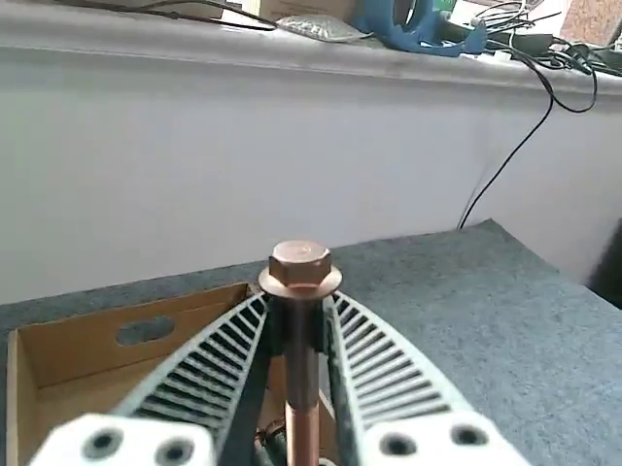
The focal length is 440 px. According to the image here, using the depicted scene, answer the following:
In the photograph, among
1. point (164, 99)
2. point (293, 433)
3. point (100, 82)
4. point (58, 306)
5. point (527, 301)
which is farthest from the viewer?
point (527, 301)

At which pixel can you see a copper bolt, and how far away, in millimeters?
(298, 329), 119 millimeters

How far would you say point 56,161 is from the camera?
1.206ft

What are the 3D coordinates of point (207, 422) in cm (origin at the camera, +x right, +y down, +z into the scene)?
(-1.9, 3.5, 8.0)

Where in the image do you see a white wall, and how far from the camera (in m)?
(194, 146), 0.423 m

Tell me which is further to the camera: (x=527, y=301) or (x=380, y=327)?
(x=527, y=301)

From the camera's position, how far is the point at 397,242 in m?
0.660

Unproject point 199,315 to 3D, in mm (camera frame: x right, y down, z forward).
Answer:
(-97, 72, 383)

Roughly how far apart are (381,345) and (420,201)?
0.568 m

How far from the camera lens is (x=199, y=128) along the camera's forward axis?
41.6 cm

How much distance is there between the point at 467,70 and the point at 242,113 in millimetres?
288

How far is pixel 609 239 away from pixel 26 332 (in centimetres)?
119.1

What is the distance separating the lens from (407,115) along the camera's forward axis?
543mm

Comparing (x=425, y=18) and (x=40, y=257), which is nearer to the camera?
(x=40, y=257)

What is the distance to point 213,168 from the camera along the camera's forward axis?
1.460 feet

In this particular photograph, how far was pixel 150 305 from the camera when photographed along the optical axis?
35.5 centimetres

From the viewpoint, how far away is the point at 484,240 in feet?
2.336

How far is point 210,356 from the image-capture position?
3.84 inches
